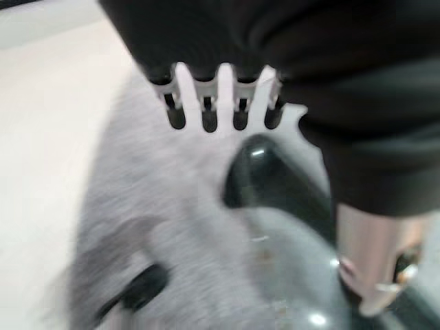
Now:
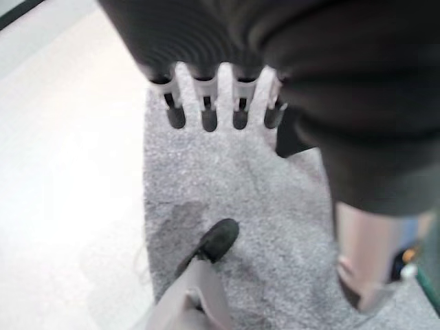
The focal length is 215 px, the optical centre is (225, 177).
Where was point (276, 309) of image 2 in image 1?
out of view
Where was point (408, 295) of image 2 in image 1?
out of view
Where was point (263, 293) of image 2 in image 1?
out of view
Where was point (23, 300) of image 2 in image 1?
out of view
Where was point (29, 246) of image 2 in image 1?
out of view
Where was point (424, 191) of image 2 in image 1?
on the gripper
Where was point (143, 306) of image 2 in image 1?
out of view
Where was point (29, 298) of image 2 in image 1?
out of view
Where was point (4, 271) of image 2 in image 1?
out of view
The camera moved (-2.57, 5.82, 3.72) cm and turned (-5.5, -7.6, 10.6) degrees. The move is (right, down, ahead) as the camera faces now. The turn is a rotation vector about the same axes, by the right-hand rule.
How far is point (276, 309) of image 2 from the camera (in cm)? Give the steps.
In image 1: out of view, so can't triangulate
Depth ≈ 55.0 cm
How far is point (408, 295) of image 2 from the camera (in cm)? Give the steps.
In image 1: out of view, so can't triangulate
Depth ≈ 58.7 cm
